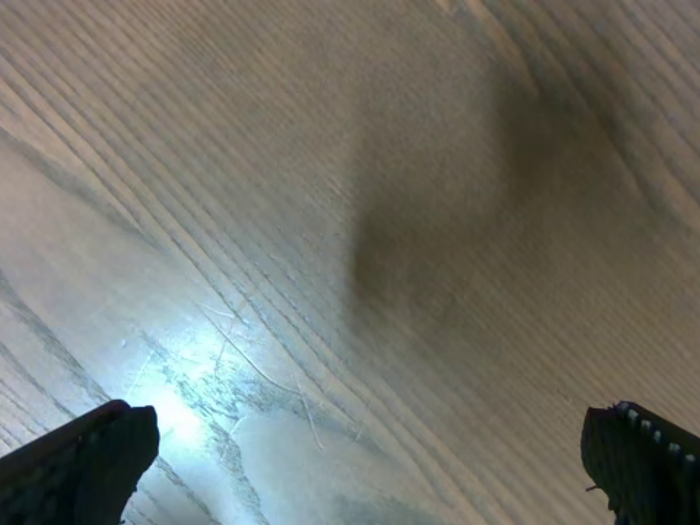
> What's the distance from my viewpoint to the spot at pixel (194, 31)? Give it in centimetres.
23.2
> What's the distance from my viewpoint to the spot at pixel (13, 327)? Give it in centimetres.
23.0
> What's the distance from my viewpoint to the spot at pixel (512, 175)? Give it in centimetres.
23.3
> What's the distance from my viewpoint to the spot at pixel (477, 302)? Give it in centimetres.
23.2
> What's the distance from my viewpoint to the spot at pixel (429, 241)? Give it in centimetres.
23.2
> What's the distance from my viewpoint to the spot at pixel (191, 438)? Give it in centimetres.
23.0
